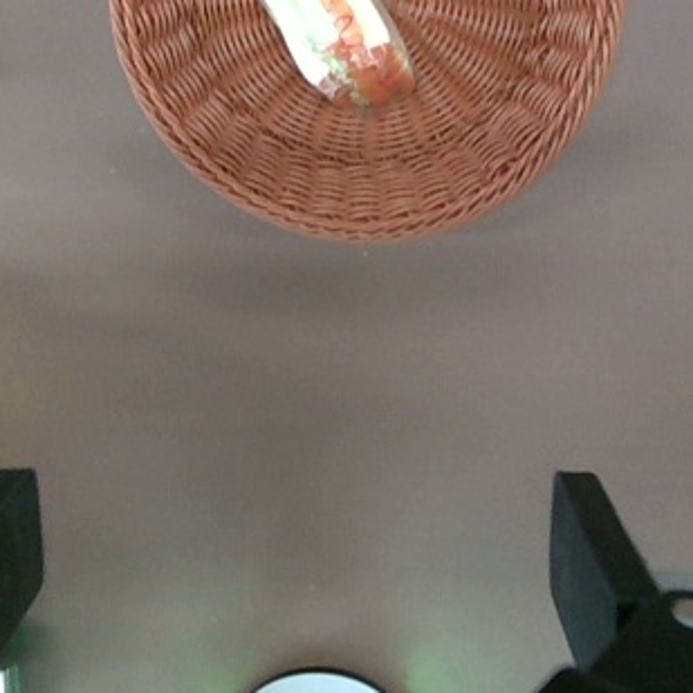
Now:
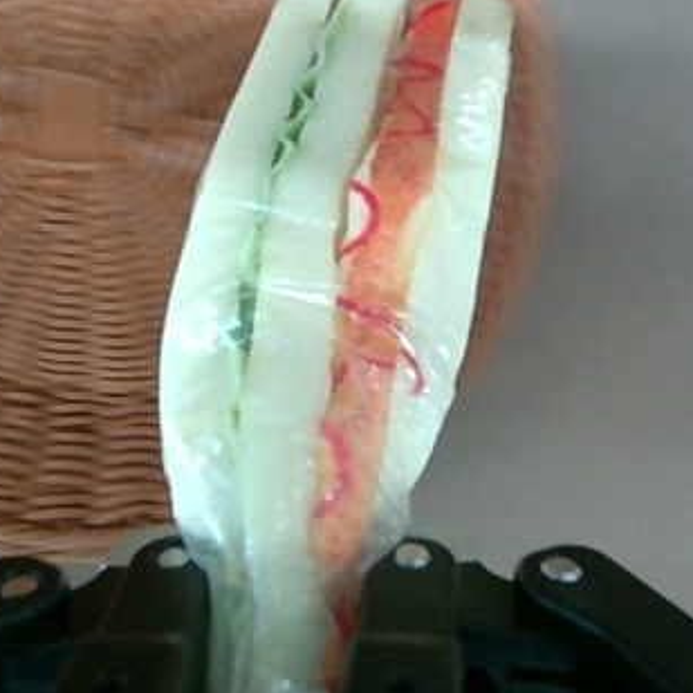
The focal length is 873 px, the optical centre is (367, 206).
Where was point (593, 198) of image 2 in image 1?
[651, 20]
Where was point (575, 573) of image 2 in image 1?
on the gripper
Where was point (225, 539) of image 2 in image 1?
moved
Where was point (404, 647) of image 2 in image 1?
on the gripper
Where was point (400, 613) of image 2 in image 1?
on the gripper
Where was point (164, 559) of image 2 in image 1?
on the gripper
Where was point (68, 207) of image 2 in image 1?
hidden
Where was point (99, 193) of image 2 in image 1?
hidden
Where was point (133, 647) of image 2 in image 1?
on the gripper
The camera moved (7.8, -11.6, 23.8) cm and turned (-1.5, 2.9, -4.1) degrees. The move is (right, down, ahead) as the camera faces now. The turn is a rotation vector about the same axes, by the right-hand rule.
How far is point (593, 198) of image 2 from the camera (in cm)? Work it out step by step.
Same point in image 1: (651, 20)
Lens distortion: small
With the camera's turn undone = (651, 20) rotated by (1.5, -2.9, 4.1) degrees = (618, 18)
Shift in y = 18 - 198 = -180 px
Pixels from centre = 18 - 206 = -188 px
Depth = (focal length * move down - pixels from centre * move ahead) / shift = (873 * (-11.6) - (-188) * 23.8) / (-180) = (-10126.8 - (-4474.4)) / (-180) = -5652.4 / (-180) = 31.4 cm
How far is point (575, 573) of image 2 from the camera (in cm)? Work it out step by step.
Same point in image 1: it moves with the camera, so can't triangulate
Depth by eye: about 11.0 cm
